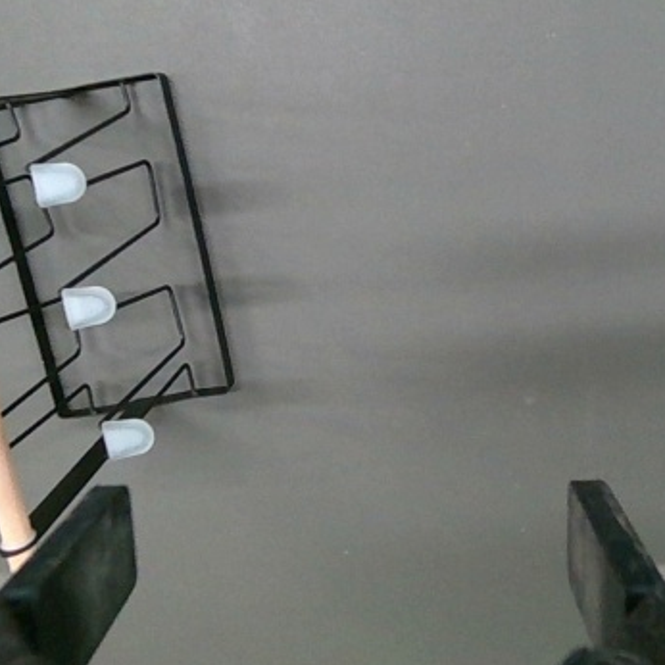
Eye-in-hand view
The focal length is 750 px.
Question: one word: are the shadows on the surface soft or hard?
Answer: Soft

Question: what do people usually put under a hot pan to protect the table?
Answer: A trivet

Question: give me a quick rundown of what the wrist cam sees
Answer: A black wire rack with white plastic tips sits at the left edge on a plain grey surface, with part of a light wooden rod next to it. Two dark gripper fingers show at the lower left and lower right. Most of the surface between and above them is clear.

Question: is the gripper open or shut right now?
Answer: The gripper is open, with its two fingers spread wide apart.

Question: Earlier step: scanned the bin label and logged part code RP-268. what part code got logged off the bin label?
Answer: The logged part code was RP-268.

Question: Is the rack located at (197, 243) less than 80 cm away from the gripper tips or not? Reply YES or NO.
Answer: YES.

